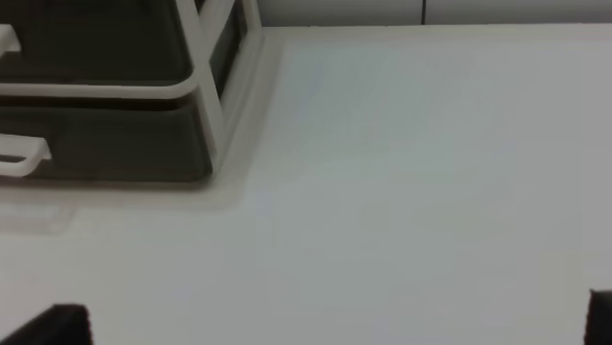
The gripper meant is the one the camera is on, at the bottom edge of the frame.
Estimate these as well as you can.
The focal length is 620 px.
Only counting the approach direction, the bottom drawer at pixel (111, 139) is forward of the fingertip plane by 0.351m.
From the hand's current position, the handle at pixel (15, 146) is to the left.
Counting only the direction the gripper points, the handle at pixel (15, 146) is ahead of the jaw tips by 0.342m.
